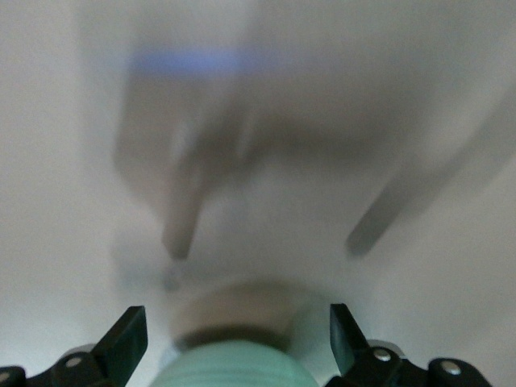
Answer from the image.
Query: Along the tool's up/down axis, how far is the pale mint-green bowl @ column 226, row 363 from the gripper's pointing line?
a) up: 4.1 centimetres
b) down: 4.1 centimetres
Result: b
Query: What left-right shift would put the TCP in line with the pale mint-green bowl (cm)?
Result: Left: 0.8 centimetres
Query: How far forward, along the gripper's axis, is the pale mint-green bowl from the tips of the jaws (cm)?
Result: 1.4 centimetres
